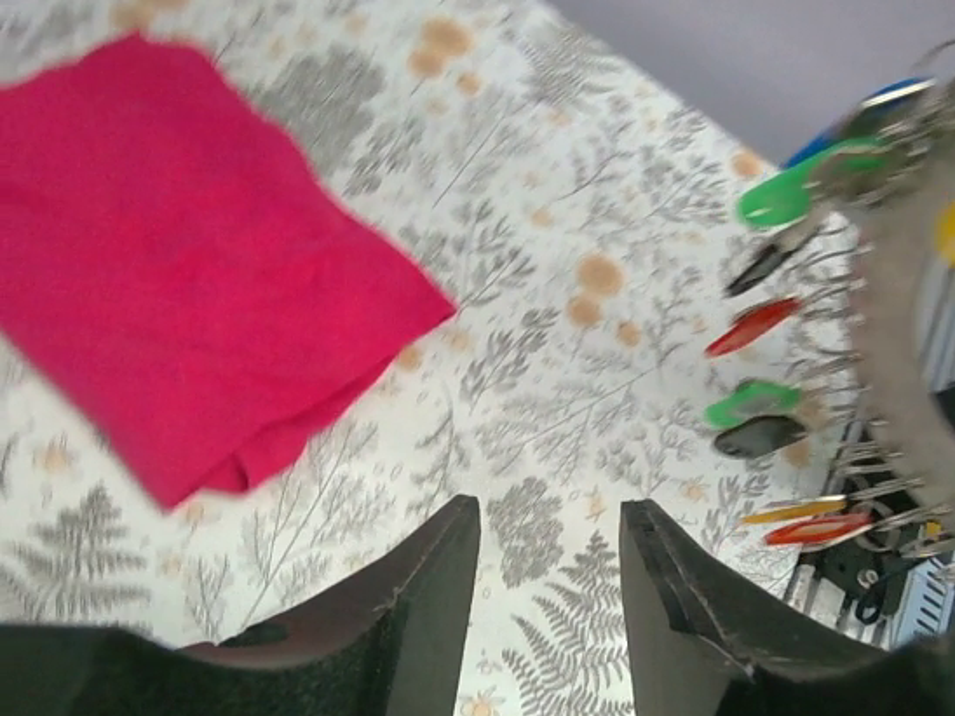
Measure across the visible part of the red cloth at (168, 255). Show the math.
True size ≈ 22.5 cm
Opposite edges: (44, 371), (290, 142)
Size in the image = √((290 - 44)² + (371 - 142)²) = 336 px
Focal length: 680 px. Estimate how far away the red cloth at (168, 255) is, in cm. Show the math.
Depth = focal length · true size / size in the image = 680 · 22.5 / 336 = 45.5 cm
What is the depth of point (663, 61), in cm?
69.5
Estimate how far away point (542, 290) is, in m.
0.526
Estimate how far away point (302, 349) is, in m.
0.428
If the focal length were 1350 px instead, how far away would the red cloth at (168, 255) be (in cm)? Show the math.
Depth = focal length · true size / size in the image = 1350 · 22.5 / 336 = 90.4 cm
